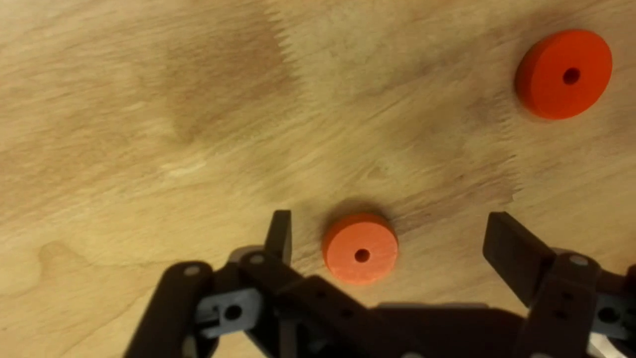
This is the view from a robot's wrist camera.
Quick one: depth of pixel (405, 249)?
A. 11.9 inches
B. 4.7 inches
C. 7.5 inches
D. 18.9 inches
C

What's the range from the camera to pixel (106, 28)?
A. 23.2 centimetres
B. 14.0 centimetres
B

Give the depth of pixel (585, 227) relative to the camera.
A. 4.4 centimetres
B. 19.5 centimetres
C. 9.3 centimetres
B

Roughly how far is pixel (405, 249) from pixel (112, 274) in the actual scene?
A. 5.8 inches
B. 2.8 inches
A

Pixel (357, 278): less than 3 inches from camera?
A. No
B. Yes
A

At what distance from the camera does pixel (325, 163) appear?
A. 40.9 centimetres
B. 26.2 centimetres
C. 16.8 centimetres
C

